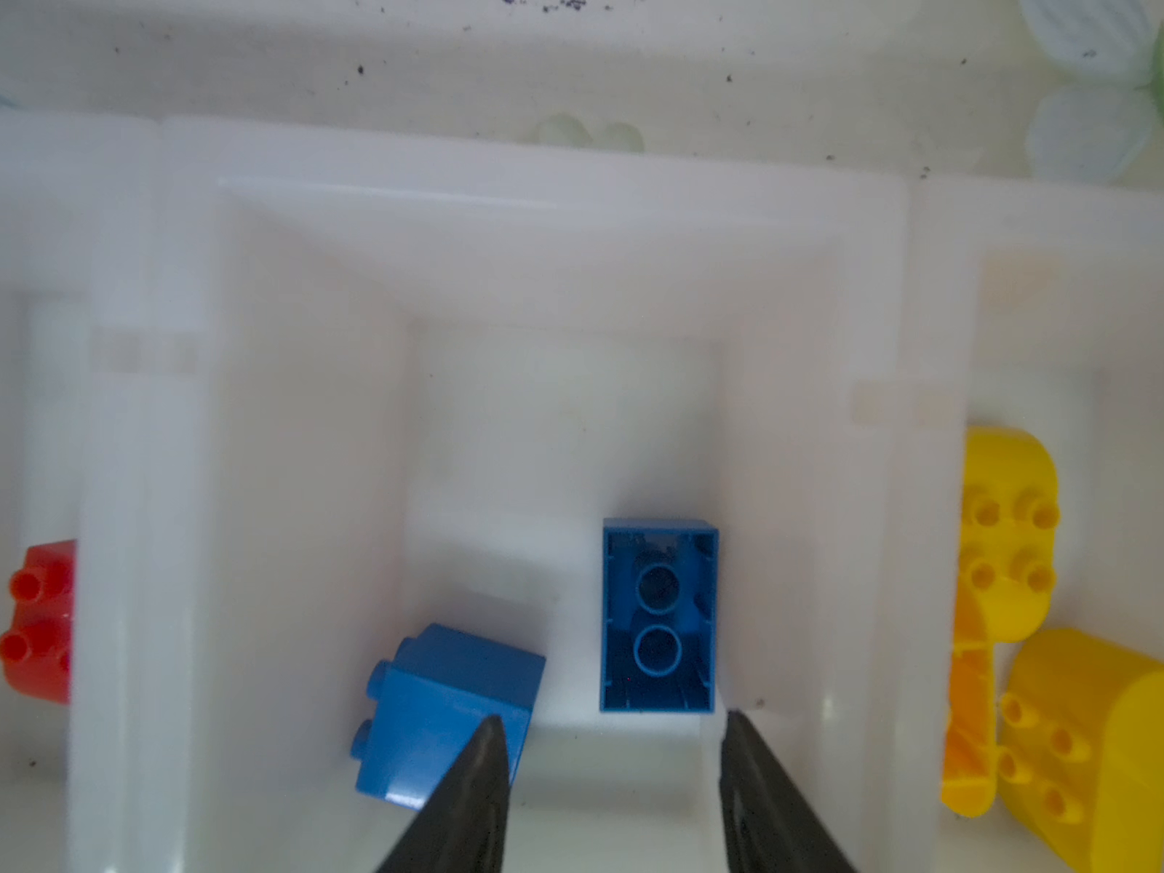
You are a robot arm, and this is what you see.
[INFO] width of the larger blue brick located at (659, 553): 3.1 cm
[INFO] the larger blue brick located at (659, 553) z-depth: 13.4 cm
